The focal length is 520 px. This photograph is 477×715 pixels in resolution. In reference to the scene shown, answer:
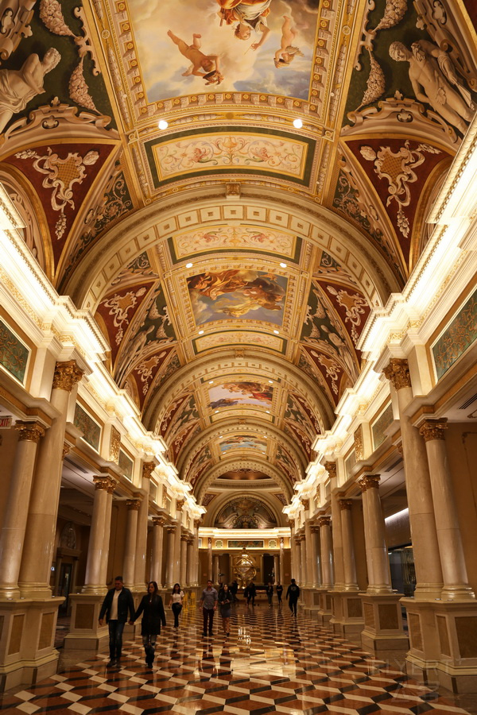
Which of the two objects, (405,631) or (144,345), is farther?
(144,345)

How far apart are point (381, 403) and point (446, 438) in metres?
3.91

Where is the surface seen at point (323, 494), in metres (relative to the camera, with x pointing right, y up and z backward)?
(3.52, -5.70, -21.81)

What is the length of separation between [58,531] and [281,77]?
17.1 meters

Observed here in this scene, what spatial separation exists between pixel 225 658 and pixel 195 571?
1102 inches

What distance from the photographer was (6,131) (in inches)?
316

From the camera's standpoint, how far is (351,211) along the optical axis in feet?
38.3

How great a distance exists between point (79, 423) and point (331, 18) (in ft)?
30.7

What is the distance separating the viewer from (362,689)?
727cm

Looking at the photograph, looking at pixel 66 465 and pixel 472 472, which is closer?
pixel 472 472

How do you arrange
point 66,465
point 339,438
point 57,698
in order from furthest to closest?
point 339,438, point 66,465, point 57,698

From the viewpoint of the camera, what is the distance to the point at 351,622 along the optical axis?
48.5ft

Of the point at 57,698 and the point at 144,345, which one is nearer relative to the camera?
the point at 57,698

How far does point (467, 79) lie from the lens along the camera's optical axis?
22.6 feet

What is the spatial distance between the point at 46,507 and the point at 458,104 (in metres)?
9.11

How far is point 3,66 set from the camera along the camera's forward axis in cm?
717

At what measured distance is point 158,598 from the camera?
927 centimetres

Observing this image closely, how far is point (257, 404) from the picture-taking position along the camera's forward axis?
28031 mm

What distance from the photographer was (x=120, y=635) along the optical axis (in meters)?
9.64

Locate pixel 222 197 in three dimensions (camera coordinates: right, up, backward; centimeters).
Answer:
(-38, 389, -1276)

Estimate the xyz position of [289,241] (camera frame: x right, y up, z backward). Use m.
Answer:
(1.37, 3.12, -14.05)

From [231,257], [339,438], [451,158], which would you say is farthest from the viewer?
[339,438]

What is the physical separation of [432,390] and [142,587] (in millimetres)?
12071
